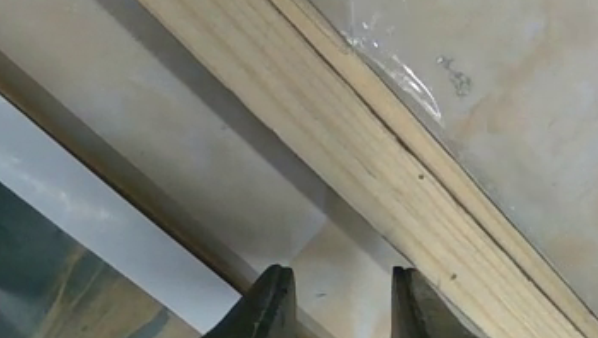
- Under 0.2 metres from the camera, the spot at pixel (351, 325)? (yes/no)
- Yes.
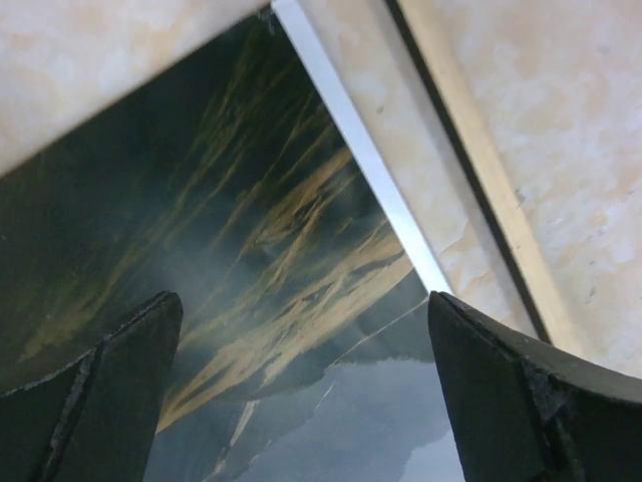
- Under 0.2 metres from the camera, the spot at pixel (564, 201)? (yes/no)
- No.
